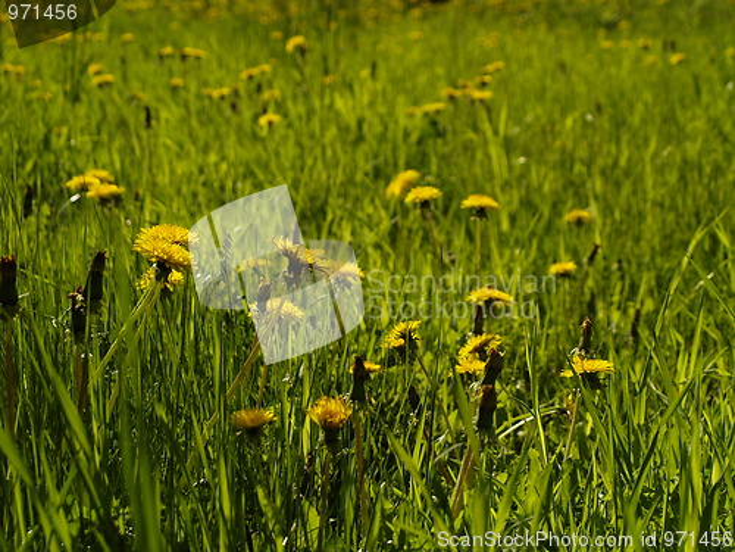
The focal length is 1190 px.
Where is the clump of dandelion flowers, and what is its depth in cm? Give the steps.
Location: (165, 246)
Edge pixels: (138, 234), (190, 258)
Span in the image = sqrt((190 - 138)^2 + (258 - 234)^2) = 57 px
True span: about 4.0 cm
Depth = focal length * true span / span in the image = 1190 * 4.0 / 57 = 83.5 cm
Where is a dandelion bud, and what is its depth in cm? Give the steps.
Location: (96, 278)
Edge pixels: (90, 303), (100, 250)
Span in the image = sqrt((100 - 90)^2 + (303 - 250)^2) = 54 px
True span: about 3.8 cm
Depth = focal length * true span / span in the image = 1190 * 3.8 / 54 = 83.7 cm
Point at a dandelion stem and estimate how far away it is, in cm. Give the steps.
Location: (227, 398)
Edge pixels: (180, 485), (259, 340)
Span in the image = sqrt((259 - 180)^2 + (485 - 340)^2) = 165 px
True span: about 11.6 cm
Depth = focal length * true span / span in the image = 1190 * 11.6 / 165 = 83.7 cm
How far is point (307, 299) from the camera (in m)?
1.07
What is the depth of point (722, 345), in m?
1.13
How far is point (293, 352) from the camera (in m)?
1.00
